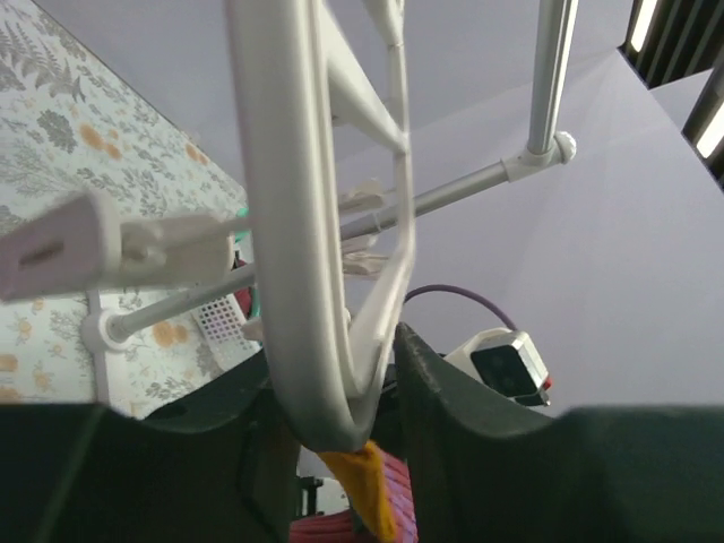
The surface at <594, 372> lies at roughly 81.3 cm from the camera.
The distance between the lens and the surface at <669, 58> is 280.4 cm.
The image puts the surface at <422, 118> at a depth of 110.6 cm.
From the lens, the surface at <277, 417> is about 9.1 cm away.
